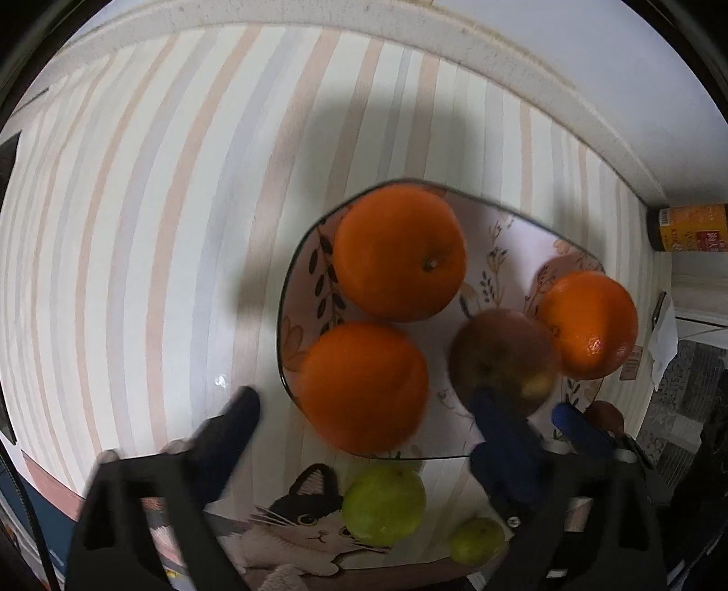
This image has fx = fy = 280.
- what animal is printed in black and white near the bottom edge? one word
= Cat
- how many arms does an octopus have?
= An octopus has eight arms.
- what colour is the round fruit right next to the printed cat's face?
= It's green.
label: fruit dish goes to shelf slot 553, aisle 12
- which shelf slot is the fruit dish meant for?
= It goes to shelf slot 553.
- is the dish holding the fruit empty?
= No, there's fruit in it.
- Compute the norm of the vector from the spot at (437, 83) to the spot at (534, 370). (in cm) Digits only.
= 20.5
